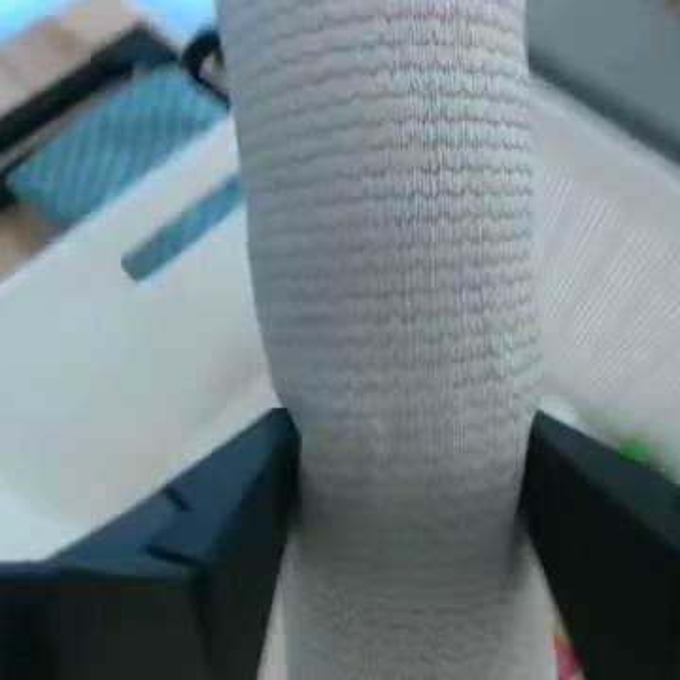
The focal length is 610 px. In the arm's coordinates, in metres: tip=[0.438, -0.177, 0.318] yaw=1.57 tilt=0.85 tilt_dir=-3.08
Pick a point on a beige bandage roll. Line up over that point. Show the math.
Beige bandage roll: pixel (391, 267)
Where the gripper would land: (420, 446)
Gap right in the picture ≈ -0.004 m
Gap up in the picture ≈ 0.015 m
Picture right, in the arm's axes = (cos(yaw), sin(yaw)) = (cos(1.57), sin(1.57)) = (0.001, 1.000)
Picture up, in the arm's axes = (-sin(yaw), cos(yaw)) = (-1.000, 0.001)
Move = gap right × picture right + gap up × picture up = -0.004 × (0.001, 1.000) + 0.015 × (-1.000, 0.001) = (-0.015, -0.004) m
New position = tip + move = (0.438, -0.177) + (-0.015, -0.004) = (0.423, -0.181) m
Length of the move = √((-0.015)² + (-0.004)²) = 0.016 m
Lined up before the move (within 0.02 m)? 0.016 < 0.02, so yes
